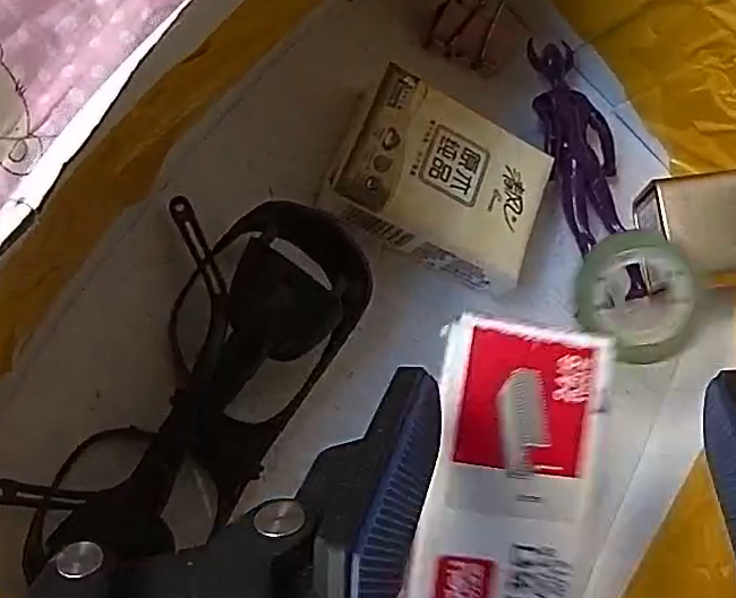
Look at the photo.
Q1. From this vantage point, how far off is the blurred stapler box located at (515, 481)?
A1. I'd say 0.159 meters.

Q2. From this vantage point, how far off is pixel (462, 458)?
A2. I'd say 0.160 meters.

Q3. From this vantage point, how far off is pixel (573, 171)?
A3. I'd say 0.272 meters.

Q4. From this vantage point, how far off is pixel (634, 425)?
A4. I'd say 0.280 meters.

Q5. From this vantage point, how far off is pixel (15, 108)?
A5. I'd say 0.207 meters.

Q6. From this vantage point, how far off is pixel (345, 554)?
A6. I'd say 0.082 meters.

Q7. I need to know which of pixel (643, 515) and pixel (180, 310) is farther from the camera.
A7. Pixel (643, 515) is further.

